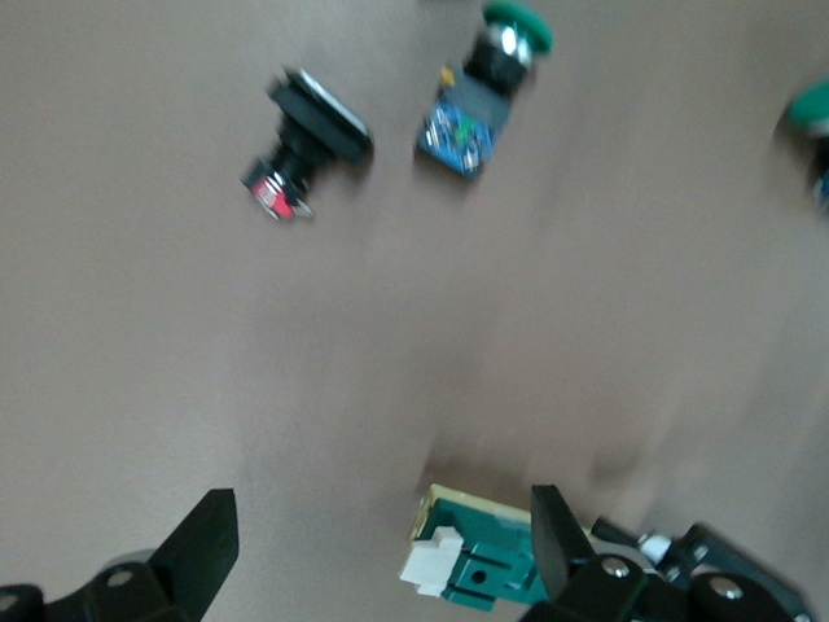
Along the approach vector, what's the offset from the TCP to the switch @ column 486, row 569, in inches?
approximately 4 inches
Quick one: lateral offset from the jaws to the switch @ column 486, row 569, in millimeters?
49 millimeters to the right
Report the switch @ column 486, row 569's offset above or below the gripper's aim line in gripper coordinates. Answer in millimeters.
93 millimeters down
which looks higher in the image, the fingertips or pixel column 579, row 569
the fingertips
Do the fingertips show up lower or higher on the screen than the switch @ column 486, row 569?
higher
